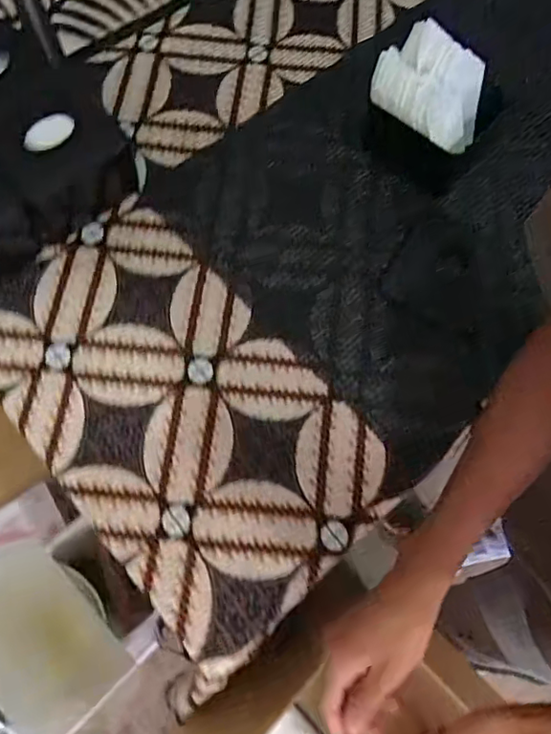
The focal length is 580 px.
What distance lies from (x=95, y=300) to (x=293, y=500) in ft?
0.976

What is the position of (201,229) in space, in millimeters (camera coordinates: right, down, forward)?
(-85, -158, 665)

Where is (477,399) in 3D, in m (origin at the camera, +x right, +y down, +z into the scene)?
(0.200, 0.032, 0.573)

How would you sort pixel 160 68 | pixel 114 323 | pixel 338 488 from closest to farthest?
pixel 338 488, pixel 114 323, pixel 160 68

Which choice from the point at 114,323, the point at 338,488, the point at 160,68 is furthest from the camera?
the point at 160,68

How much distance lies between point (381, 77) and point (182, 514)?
1.626 ft

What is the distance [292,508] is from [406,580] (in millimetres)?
131

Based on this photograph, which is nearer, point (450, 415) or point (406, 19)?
point (450, 415)

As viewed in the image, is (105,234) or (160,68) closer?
(105,234)

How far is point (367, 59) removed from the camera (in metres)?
0.744

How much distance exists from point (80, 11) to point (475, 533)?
74.7 cm

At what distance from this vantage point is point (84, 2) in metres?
0.716

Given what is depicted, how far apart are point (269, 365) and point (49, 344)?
230 mm

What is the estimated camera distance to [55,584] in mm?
860

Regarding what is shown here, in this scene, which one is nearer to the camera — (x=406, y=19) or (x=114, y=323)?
(x=114, y=323)

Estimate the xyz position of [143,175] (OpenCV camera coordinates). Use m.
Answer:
(-0.157, -0.229, 0.693)

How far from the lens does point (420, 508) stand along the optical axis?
0.549 metres

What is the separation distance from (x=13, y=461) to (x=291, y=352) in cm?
80.1

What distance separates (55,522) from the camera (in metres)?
0.971

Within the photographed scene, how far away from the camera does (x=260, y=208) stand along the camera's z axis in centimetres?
67.1

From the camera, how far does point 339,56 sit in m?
0.783

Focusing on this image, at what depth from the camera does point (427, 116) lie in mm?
620

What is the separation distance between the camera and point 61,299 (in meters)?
0.618
